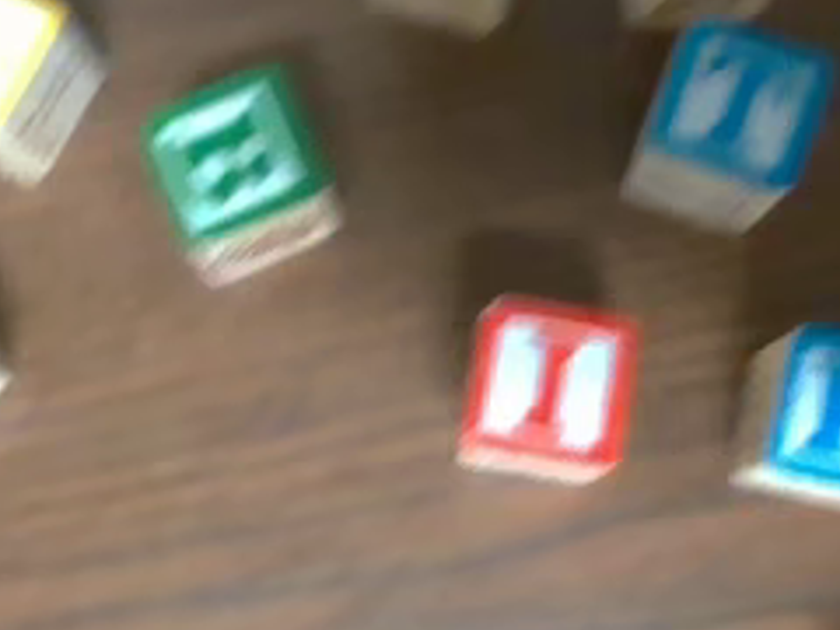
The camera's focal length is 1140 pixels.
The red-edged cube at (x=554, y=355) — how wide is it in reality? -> 1.3 in.
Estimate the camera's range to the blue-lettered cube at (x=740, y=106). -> 9.0 in.
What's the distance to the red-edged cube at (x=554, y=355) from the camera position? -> 8.8 in.
